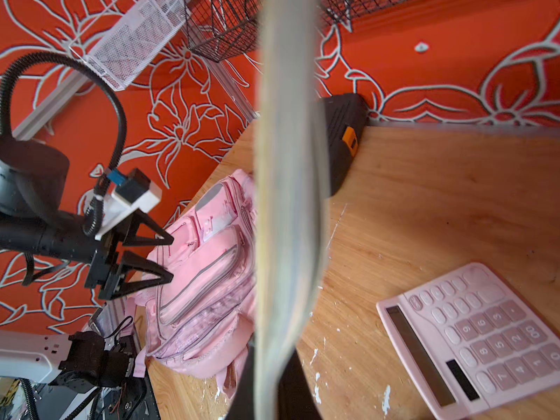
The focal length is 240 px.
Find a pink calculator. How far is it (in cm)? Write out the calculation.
Location: (481, 355)
Endpoints: (407, 369), (535, 315)
Apparent size = sqrt((535 - 407)**2 + (369 - 315)**2) = 139 px
Actual size ~ 14.6 cm
Distance from the camera = focal length * actual size / apparent size = 240 * 14.6 / 139 = 25.2 cm
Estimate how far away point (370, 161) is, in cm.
49.3
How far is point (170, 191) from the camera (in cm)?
82.9
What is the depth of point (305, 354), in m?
0.36
